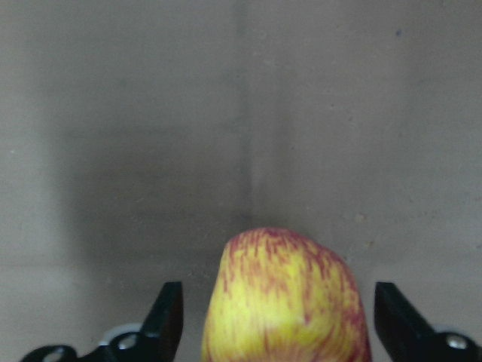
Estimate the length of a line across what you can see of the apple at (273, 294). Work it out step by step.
Actual size ~ 5.2 cm
Edges: (212, 294), (358, 294)
Size in pixels = 358 - 212 = 146 px
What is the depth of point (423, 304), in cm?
16.8
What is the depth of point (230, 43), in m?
0.145
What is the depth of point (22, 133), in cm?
15.5
